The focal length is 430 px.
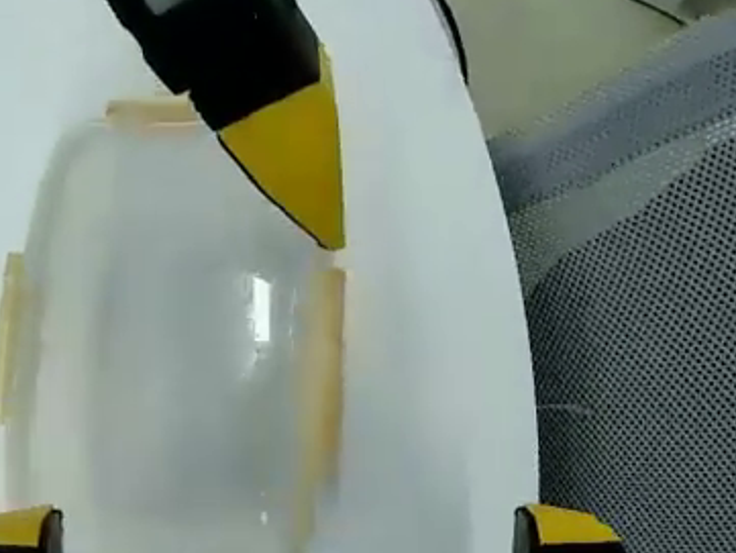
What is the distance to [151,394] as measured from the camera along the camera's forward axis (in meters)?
0.179

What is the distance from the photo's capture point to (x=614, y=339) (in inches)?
8.34

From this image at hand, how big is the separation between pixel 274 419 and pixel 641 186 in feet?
0.703

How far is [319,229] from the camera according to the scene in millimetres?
97

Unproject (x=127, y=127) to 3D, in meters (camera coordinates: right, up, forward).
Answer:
(-0.132, 0.088, 0.208)

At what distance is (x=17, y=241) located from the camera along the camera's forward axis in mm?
182

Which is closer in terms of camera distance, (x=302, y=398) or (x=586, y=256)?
(x=302, y=398)

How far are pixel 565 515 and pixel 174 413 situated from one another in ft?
0.549

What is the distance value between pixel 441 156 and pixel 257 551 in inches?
8.85

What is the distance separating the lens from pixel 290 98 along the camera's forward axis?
0.068 meters

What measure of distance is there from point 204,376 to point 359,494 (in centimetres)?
9.2

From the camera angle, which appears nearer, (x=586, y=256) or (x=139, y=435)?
(x=139, y=435)

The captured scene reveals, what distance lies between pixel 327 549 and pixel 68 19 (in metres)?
0.385

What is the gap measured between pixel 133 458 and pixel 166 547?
4.8 cm

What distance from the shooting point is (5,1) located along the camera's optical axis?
0.723ft

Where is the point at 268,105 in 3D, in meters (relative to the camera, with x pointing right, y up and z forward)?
(-0.016, 0.029, 0.068)

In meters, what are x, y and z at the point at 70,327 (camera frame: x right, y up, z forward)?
(-0.148, -0.023, 0.178)

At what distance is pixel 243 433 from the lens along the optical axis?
0.182 metres

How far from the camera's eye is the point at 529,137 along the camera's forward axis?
0.733 feet

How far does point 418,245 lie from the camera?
21.7 centimetres

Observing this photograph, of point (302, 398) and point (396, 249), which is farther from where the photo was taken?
point (396, 249)
